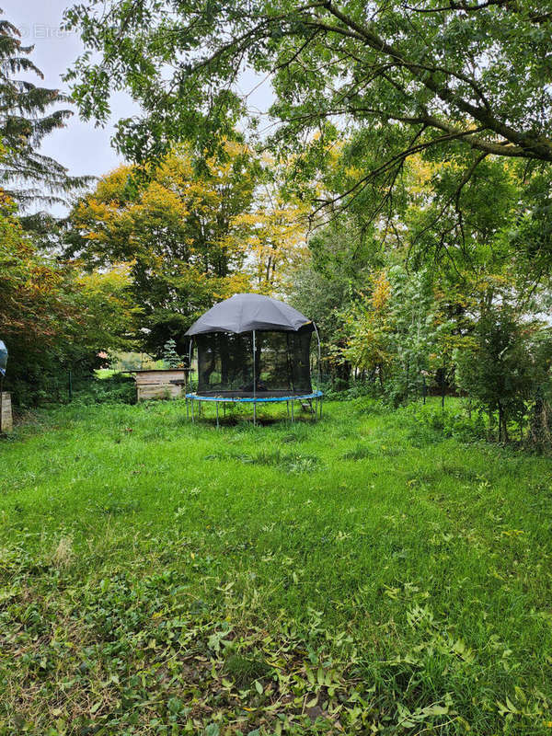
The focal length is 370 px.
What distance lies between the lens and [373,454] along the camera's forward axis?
4887 mm

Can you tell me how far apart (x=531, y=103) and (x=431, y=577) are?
3860 mm

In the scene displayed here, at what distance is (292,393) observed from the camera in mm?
7984

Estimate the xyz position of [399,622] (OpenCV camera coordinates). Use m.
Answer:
(0.64, 1.31, 1.89)

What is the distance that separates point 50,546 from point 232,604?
4.78ft

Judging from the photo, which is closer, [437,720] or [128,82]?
[437,720]

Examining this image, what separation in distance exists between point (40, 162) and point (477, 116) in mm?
17627

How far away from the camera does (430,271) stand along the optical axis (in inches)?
214

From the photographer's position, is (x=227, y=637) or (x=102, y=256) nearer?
(x=227, y=637)

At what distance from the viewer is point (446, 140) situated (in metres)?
3.53

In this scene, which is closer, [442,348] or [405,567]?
[405,567]

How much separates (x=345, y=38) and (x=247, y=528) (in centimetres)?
526

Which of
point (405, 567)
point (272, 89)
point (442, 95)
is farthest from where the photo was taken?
point (272, 89)

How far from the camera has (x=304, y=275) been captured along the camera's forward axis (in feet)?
39.5

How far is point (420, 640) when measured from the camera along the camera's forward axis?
1.75 m

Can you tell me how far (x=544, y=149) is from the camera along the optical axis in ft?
9.83

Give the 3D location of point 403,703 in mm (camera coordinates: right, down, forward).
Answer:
(520, 1368, 1498)

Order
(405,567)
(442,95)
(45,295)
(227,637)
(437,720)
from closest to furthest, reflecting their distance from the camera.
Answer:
1. (437,720)
2. (227,637)
3. (405,567)
4. (442,95)
5. (45,295)

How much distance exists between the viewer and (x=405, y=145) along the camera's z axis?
482 cm

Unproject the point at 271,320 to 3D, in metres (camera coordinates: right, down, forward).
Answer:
(-0.08, -0.94, 7.28)

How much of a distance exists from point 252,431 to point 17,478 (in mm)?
3484

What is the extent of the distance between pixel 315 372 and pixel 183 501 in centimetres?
1070

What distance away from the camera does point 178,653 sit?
1.73 m
